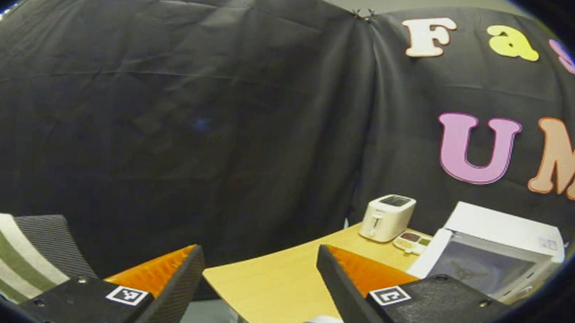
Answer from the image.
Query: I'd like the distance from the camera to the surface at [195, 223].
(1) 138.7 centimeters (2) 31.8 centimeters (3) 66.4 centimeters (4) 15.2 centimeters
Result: (3)
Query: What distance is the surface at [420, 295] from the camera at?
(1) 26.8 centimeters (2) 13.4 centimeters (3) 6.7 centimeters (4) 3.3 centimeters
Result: (3)
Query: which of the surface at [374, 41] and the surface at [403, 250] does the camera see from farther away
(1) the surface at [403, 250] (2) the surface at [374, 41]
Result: (2)
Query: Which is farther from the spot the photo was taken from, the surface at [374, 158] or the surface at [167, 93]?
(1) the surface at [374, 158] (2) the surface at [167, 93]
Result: (1)
